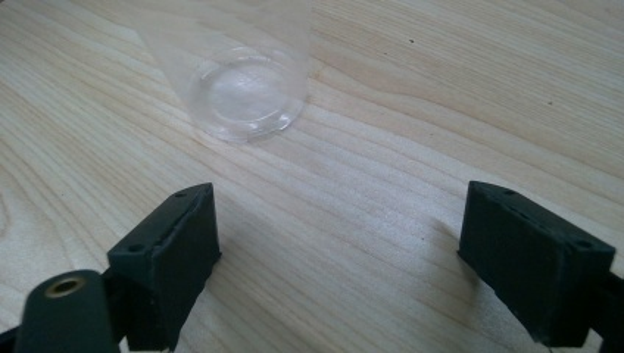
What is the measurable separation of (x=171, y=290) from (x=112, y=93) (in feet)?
0.355

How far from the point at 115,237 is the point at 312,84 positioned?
94 millimetres

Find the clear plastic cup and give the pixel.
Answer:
(243,81)

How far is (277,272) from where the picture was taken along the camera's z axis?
99 millimetres

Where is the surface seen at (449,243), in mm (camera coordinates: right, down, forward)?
(45, 22, 103)

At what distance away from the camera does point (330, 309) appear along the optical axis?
9.4 centimetres

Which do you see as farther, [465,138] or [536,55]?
[536,55]

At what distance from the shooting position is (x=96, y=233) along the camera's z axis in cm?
10.5

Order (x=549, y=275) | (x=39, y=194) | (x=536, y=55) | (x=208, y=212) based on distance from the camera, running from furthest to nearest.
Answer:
(x=536, y=55) > (x=39, y=194) > (x=208, y=212) > (x=549, y=275)

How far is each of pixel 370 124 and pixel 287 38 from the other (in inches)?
1.76

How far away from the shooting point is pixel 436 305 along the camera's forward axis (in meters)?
0.094

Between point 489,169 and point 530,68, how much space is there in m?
0.062

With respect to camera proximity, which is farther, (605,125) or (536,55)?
(536,55)

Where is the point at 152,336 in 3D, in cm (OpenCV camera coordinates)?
(-3.1, 3.1, 6.1)

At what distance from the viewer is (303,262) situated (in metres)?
0.100

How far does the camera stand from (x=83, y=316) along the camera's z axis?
49 mm

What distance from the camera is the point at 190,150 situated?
12.1cm

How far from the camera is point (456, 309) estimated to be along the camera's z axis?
3.69 inches
